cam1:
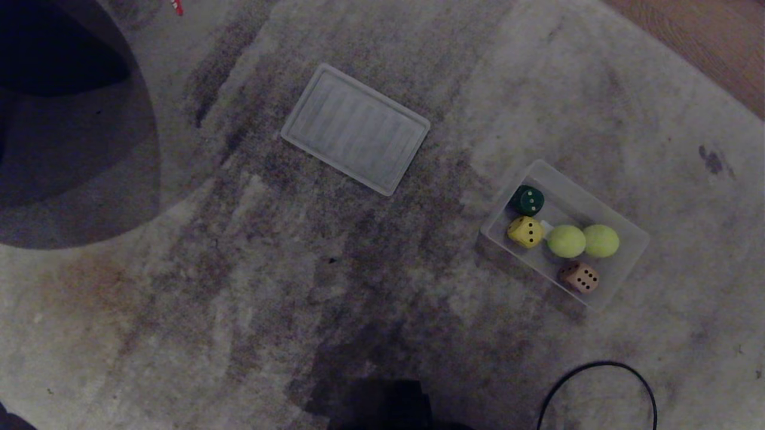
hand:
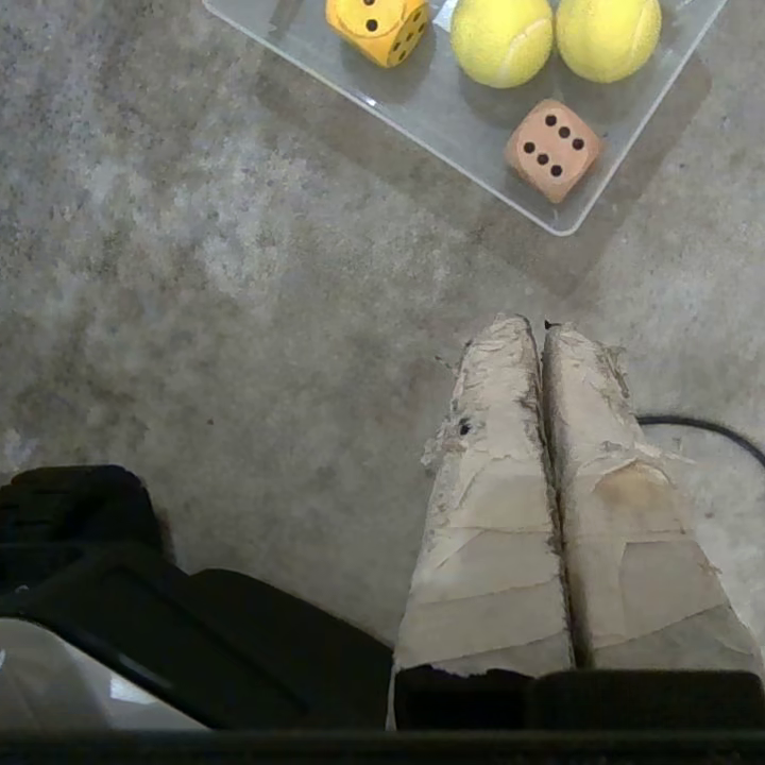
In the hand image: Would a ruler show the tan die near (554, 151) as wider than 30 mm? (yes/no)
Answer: Yes.
